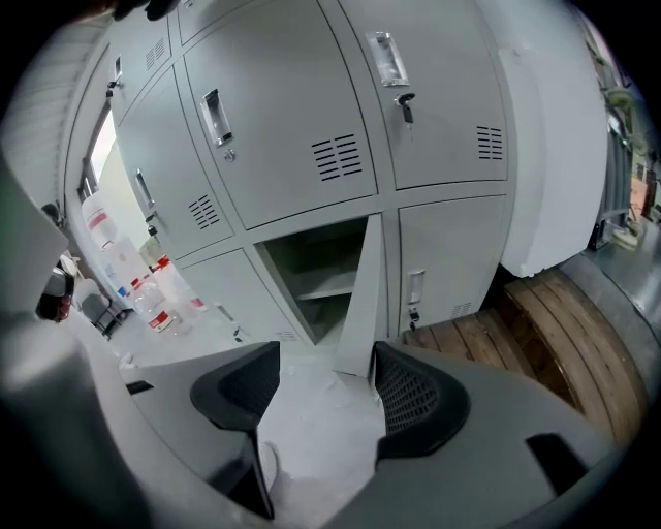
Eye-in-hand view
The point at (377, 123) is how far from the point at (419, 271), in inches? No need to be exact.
roughly 12 in
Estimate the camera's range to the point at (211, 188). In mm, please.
roughly 247 mm
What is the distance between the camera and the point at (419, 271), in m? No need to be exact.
roughly 0.32 m
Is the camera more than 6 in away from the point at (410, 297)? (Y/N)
Y
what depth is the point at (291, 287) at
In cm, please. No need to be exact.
roughly 50 cm
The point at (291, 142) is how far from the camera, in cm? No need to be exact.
roughly 20 cm
